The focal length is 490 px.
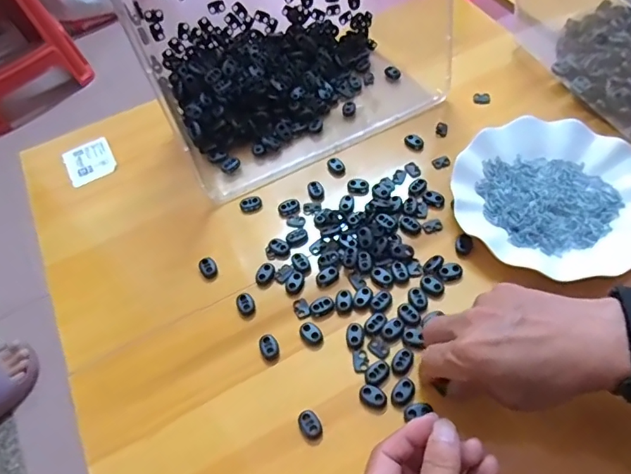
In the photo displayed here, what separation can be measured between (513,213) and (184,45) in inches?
15.10

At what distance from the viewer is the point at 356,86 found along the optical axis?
574 millimetres

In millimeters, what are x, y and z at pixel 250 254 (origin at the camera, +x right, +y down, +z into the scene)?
(-61, 17, 467)

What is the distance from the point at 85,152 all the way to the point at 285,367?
13.99 inches

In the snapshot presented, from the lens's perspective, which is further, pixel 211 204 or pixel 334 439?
pixel 211 204

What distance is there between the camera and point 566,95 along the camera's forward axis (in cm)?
53.5

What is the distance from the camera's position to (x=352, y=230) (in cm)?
45.8

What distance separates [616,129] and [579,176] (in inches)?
3.22

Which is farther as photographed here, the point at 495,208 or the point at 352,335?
the point at 495,208

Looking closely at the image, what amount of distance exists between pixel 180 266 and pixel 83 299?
0.085 metres

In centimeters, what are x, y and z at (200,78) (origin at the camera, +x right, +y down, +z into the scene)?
(-12.1, -16.8, 52.4)

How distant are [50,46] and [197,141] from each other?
44.65 inches

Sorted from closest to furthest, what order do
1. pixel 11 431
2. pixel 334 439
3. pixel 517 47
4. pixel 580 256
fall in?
pixel 334 439
pixel 580 256
pixel 517 47
pixel 11 431

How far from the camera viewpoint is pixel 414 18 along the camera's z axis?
0.601 meters

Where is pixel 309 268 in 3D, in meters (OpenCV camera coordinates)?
(-0.005, 0.029, 0.450)

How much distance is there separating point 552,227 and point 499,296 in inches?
5.65

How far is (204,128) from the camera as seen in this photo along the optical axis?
525 millimetres

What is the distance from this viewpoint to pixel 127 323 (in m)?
0.426

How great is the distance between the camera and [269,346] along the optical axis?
0.407 metres

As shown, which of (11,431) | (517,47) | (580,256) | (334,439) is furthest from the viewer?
(11,431)

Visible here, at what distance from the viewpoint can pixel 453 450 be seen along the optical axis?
0.965 feet

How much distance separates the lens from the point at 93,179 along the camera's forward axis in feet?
1.780
